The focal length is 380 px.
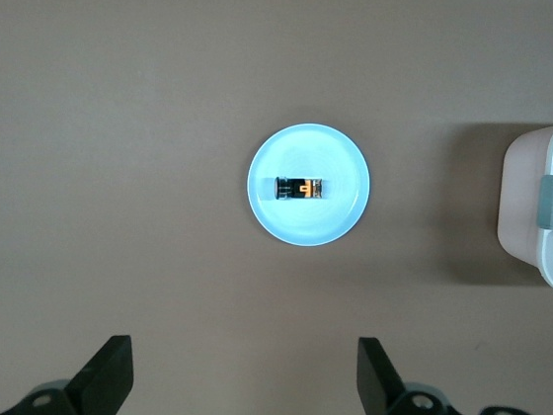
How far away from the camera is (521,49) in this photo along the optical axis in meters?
0.586

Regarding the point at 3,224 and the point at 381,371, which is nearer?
the point at 381,371

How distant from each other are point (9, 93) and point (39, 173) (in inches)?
5.04

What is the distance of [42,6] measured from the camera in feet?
1.847

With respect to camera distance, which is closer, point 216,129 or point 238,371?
point 216,129

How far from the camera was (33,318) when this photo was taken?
0.611 metres

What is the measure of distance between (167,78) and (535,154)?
526mm

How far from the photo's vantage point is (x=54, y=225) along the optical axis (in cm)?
59.7

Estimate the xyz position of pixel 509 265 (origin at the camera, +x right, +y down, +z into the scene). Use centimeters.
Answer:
(37.5, 9.3, 62.0)

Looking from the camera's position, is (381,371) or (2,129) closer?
(381,371)

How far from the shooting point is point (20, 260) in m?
0.601

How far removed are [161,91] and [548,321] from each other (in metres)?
0.723

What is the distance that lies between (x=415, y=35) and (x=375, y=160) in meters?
0.195

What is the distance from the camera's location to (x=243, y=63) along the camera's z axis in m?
0.579

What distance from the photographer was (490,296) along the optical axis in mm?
624

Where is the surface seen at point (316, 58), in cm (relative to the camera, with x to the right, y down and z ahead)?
(6.0, -22.4, 58.0)

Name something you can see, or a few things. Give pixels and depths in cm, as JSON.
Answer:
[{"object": "blue plate", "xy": [284, 223], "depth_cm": 60.2}]

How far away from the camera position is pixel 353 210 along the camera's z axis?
0.594 meters
